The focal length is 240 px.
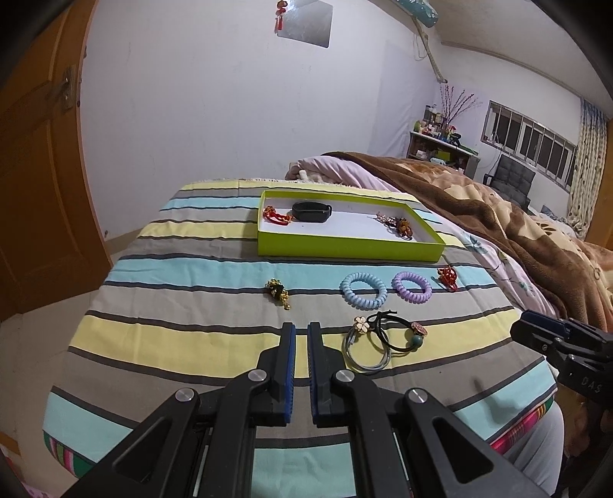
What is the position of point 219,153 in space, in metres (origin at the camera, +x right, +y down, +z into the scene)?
(-0.482, -0.655, 1.173)

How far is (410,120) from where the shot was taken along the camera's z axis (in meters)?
1.948

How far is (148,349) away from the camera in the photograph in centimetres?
16.9

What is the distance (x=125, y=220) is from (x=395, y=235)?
1349 mm

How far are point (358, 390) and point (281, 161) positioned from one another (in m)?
1.580

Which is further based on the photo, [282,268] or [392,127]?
[392,127]

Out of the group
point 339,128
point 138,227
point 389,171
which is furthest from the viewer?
point 339,128

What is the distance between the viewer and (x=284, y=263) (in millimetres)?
288

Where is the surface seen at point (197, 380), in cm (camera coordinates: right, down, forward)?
(-8.5, 9.0, 15.9)

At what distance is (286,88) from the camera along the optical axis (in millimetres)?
1137

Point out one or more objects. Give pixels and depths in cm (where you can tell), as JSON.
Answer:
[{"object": "purple coil tie", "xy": [412, 287]}, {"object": "gold-black charm", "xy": [279, 293], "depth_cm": 24.0}, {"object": "green tray", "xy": [345, 249], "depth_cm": 29.9}, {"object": "black band", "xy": [311, 212]}, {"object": "blue coil tie", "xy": [364, 290]}, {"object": "red knot charm", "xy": [447, 277], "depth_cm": 29.2}]

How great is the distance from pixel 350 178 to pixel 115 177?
1.159m

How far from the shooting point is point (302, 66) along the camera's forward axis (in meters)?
1.079

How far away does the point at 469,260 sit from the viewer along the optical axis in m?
0.347

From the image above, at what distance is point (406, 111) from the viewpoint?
1837 millimetres

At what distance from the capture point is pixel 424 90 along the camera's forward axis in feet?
5.844

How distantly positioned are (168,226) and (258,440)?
33.2 cm

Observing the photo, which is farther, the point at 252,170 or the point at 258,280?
the point at 252,170
